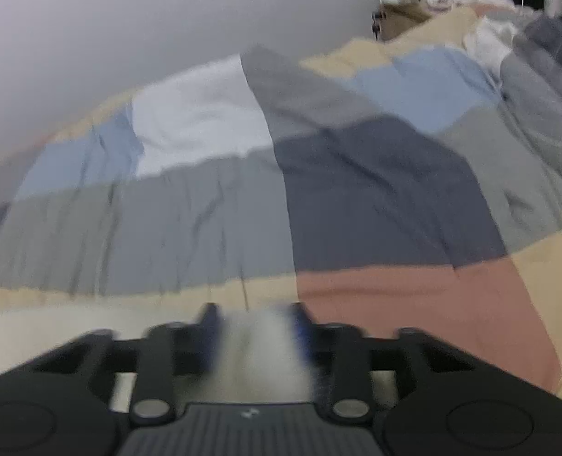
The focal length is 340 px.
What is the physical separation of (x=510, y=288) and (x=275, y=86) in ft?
1.03

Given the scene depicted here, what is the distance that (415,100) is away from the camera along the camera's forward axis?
348 mm

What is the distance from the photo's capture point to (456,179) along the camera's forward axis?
0.877ft

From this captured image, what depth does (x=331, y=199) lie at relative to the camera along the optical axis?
0.29 m

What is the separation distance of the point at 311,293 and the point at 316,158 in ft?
0.47

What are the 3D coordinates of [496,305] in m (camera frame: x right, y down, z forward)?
(0.146, 0.051, 0.191)

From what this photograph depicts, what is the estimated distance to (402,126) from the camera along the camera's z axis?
30.2 cm

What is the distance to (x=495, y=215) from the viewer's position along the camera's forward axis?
0.24 m

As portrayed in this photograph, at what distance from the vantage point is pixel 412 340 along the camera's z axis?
0.08 metres

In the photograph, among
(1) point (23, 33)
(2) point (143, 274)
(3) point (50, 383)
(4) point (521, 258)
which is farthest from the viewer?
(1) point (23, 33)

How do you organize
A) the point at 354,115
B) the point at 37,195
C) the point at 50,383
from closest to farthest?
1. the point at 50,383
2. the point at 354,115
3. the point at 37,195

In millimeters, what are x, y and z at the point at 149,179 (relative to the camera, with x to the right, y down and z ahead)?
(-149, -56, 363)

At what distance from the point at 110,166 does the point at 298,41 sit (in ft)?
2.50

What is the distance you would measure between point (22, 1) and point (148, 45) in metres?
0.47

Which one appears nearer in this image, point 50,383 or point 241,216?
point 50,383

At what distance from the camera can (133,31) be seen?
0.81m

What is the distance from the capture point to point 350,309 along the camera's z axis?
219 mm

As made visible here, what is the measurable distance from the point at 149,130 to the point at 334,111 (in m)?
0.24

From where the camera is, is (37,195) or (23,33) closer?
(37,195)

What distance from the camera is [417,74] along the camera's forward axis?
15.22 inches

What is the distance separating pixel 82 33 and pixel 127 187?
0.80 m

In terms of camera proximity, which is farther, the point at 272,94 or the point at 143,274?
the point at 272,94

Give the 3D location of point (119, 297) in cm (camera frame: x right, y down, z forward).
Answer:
(-13.5, 5.9, 25.8)
